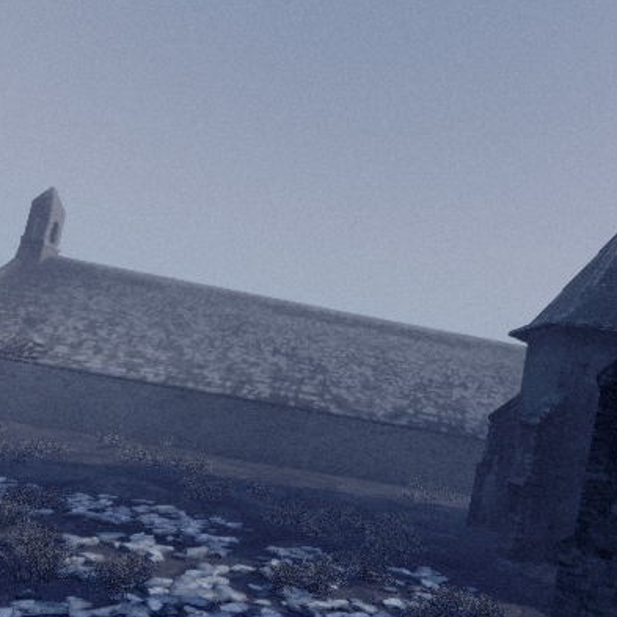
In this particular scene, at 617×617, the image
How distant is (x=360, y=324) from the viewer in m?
32.1

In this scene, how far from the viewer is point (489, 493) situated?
1704 cm

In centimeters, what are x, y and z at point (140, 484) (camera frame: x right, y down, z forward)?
(-524, 569, 1639)

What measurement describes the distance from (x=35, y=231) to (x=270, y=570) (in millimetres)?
29739

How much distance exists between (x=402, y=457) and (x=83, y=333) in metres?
17.7

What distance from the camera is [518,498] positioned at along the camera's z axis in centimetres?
1370

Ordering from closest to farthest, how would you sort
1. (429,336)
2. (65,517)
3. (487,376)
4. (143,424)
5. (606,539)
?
(606,539)
(65,517)
(143,424)
(487,376)
(429,336)

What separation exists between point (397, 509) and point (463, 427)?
340 inches

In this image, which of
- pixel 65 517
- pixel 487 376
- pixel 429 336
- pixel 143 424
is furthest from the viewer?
pixel 429 336

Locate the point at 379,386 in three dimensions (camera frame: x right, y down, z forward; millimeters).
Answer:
(4000, 4444, 27152)

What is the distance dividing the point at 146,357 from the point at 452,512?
17.0 metres

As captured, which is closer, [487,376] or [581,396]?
[581,396]

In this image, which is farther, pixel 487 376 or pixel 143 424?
pixel 487 376

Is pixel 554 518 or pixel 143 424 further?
pixel 143 424

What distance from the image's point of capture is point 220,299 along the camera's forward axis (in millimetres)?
32215

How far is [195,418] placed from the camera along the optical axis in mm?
25345

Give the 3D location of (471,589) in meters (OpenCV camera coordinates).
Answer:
(3.74, 6.46, 10.62)

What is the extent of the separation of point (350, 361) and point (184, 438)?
9792mm

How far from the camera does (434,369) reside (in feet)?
95.2

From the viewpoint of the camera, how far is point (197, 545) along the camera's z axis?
11.3 m

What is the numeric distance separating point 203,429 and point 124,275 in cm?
1242

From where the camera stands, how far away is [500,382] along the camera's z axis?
28.6 metres

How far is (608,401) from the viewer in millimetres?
7369
